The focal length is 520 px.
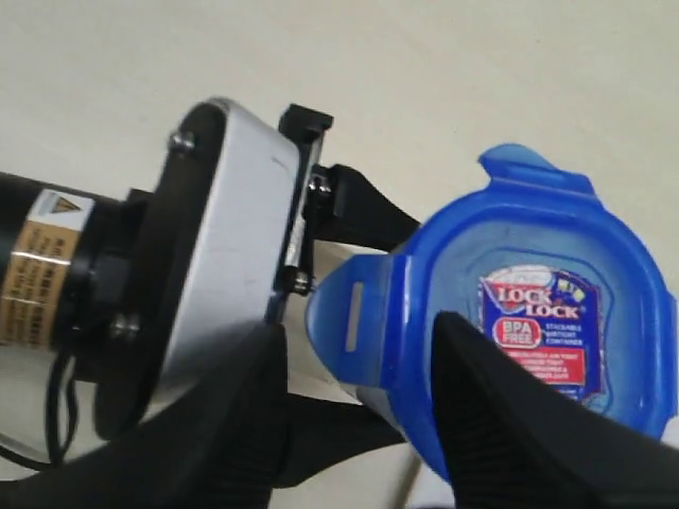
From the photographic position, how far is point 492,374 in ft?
0.283

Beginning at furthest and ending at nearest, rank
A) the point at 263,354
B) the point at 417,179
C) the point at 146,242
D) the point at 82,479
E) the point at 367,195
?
the point at 417,179
the point at 367,195
the point at 146,242
the point at 263,354
the point at 82,479

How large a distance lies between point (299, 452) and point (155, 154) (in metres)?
0.202

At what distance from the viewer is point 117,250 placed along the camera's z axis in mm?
141

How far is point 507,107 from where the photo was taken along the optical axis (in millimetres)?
368

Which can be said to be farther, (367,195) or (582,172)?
(582,172)

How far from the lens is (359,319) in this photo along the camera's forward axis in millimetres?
147

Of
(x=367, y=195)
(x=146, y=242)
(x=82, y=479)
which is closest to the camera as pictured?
(x=82, y=479)

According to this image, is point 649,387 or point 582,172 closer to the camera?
point 649,387

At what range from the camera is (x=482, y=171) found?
0.353 m

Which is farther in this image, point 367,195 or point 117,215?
point 367,195

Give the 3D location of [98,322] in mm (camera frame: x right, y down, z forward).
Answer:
(-63, 24, 139)

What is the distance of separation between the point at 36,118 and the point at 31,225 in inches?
7.46

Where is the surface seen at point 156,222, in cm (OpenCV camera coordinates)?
(-4.5, -0.3, 12.9)

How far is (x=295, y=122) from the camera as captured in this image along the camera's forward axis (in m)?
0.183

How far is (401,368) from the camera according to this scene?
0.132 m

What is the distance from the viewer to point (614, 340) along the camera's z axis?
0.491ft

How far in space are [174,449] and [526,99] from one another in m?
0.365

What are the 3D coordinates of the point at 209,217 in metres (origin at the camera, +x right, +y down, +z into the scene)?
(-0.030, -0.004, 0.122)

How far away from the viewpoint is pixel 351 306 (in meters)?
0.152

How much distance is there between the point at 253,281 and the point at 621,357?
105mm

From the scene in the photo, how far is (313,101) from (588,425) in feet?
0.952

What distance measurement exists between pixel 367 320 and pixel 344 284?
0.017m
